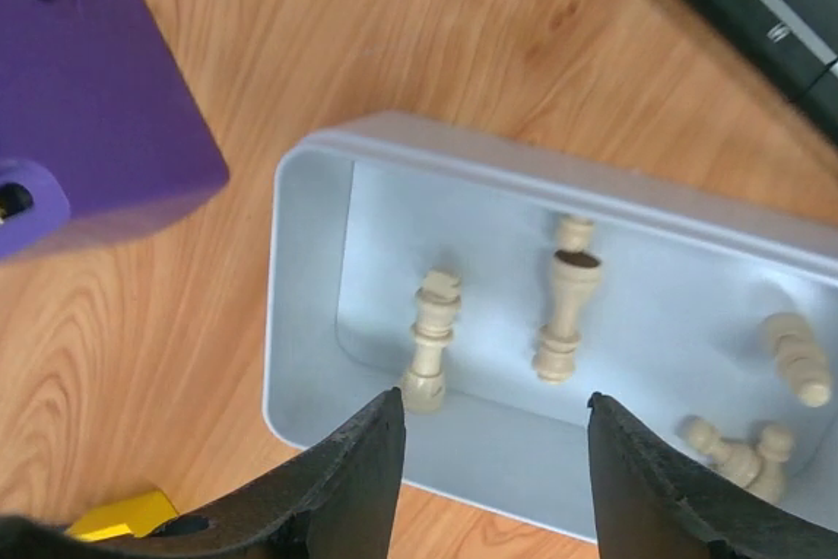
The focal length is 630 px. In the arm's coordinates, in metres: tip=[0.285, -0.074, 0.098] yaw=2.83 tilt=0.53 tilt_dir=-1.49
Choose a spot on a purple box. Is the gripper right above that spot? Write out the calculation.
Purple box: at (2, 104)
Where the gripper would land: (548, 286)
Offset right in the image ≈ -0.135 m
Offset up in the image ≈ 0.063 m
Image right, in the arm's axes = (cos(yaw), sin(yaw)) = (cos(2.83), sin(2.83)) = (-0.952, 0.307)
Image up, in the arm's axes = (-sin(yaw), cos(yaw)) = (-0.307, -0.952)
Move = offset right * image right + offset up * image up = -0.135 * (-0.952, 0.307) + 0.063 * (-0.307, -0.952) = (0.109, -0.101) m
Goal = tip + move = (0.285, -0.074) + (0.109, -0.101) = (0.394, -0.175) m
Length of the move = sqrt(0.109^2 + (-0.101)^2) = 0.149 m
Lined up (within 0.02 m)? 0.149 >= 0.02, so no
